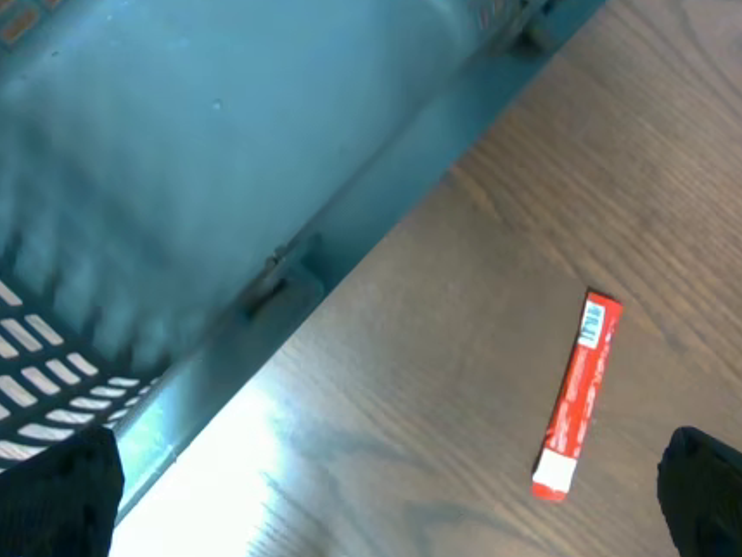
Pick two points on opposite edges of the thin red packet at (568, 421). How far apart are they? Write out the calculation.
True size ≈ 15.9 cm
Edges: (546, 498), (606, 298)
Size in pixels = √((606 − 546)² + (498 − 298)²) = 209 px
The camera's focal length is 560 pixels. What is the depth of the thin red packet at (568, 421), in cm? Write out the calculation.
Depth = focal length × true size ÷ size in pixels = 560 × 15.9 ÷ 209 = 42.6 cm
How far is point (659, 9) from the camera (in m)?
0.465
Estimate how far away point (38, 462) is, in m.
0.077
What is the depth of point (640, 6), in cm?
46.4
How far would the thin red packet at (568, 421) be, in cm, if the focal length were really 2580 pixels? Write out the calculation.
Depth = focal length × true size ÷ size in pixels = 2580 × 15.9 ÷ 209 = 196.3 cm
